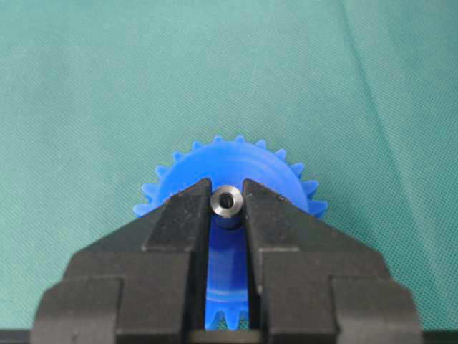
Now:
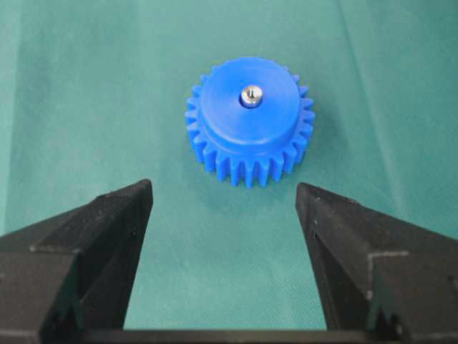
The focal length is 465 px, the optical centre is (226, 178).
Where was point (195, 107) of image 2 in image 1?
hidden
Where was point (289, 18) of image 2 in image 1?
[286, 69]
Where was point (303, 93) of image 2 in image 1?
[312, 194]
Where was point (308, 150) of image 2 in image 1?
hidden
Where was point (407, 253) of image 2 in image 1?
on the gripper
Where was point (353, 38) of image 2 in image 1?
[377, 97]
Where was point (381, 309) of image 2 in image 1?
on the gripper
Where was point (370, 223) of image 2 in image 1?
on the gripper
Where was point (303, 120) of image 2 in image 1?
hidden
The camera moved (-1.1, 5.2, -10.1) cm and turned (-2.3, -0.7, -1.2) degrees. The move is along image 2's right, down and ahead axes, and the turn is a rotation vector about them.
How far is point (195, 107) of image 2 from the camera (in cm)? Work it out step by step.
Match in image 1: hidden, so can't triangulate
Depth by eye ≈ 28.8 cm
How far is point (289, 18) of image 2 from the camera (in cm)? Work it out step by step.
Match in image 1: (286, 69)
Lens distortion: small
Without the rotation = (286, 69) rotated by (2.3, 0.7, 1.2) degrees = (295, 50)
Shift in y = 50 − 18 = 32 px
Pixels from centre = 50 − 178 = -128 px
Depth = (focal length × move down − pixels from centre × move ahead) / shift = (465 × 5.2 − (-128) × (-10.1)) / 32 = (2418 − 1292.8) / 32 = 1125.2 / 32 = 35.2 cm
